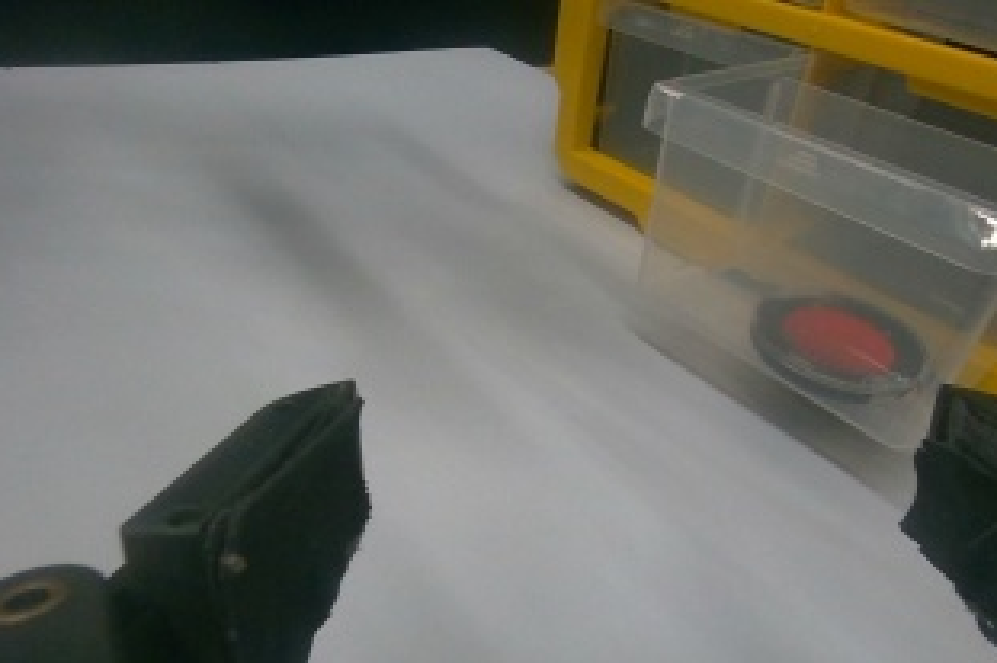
The red disc at (838, 341) sits 22.0 centimetres from the camera.
The width across the red disc at (838, 341) works out to 1.9 centimetres.
